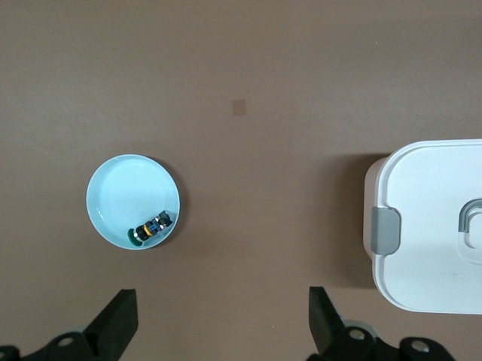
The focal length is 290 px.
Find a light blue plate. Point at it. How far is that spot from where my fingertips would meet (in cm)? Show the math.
Where the fingertips would meet: at (225, 293), depth ≈ 16.4 cm
Light blue plate: at (117, 195), depth ≈ 57.2 cm
Forward = object depth − fingertip depth = 57.2 − 16.4 = 40.8 cm
Right of the fingertips ≈ -23.8 cm
Down from the fingertips ≈ -3.8 cm
Straight-line distance = √(forward² + right² + down²) = √(40.8² + (-23.8)² + (-3.8)²) = 47.4 cm
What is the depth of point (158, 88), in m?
0.544
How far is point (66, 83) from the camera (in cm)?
55.7
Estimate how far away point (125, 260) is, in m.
0.587
